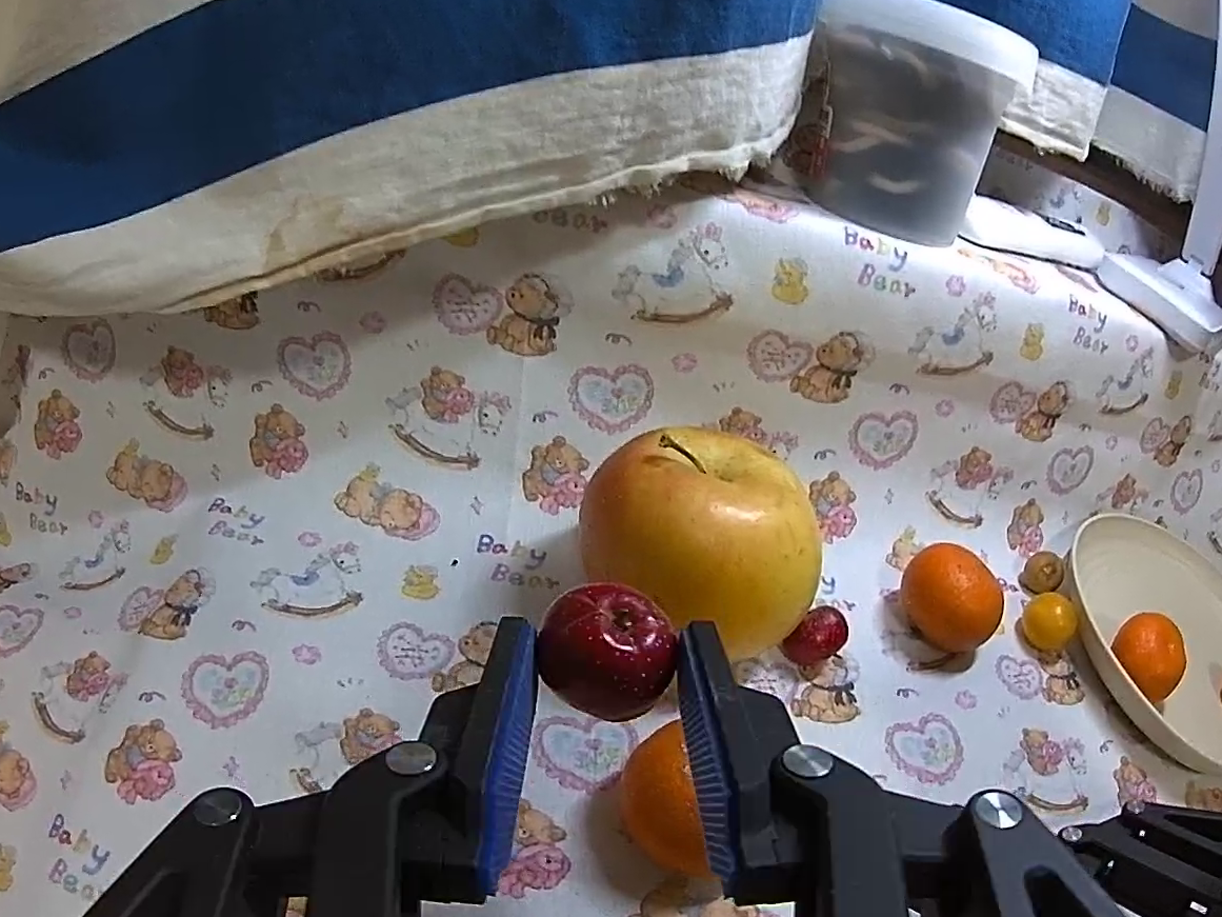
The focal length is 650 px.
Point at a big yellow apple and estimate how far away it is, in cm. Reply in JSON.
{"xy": [699, 520], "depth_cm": 20.0}
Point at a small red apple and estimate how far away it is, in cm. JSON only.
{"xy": [605, 649], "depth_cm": 11.5}
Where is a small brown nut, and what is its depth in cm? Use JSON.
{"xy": [1044, 573], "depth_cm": 27.9}
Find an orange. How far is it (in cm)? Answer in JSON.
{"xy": [950, 596], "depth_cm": 23.6}
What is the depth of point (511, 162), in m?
0.188
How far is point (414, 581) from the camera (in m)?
0.256
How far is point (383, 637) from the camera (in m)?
0.231
